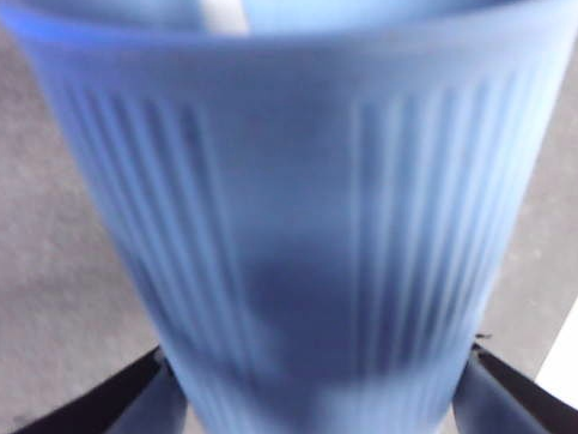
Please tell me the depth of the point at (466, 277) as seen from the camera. Somewhere near 8.0 centimetres.
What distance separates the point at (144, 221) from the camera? 7.3 centimetres or so.
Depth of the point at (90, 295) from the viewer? That's 22.8 centimetres.
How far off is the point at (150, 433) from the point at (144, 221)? I'd say 5.0 centimetres.
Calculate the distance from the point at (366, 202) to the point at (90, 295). About 19.1 centimetres, straight-line.
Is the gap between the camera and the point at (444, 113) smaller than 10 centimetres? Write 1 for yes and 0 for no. 1
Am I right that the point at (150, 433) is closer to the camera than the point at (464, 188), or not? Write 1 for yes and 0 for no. 0
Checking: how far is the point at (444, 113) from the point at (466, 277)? roughly 3.0 centimetres
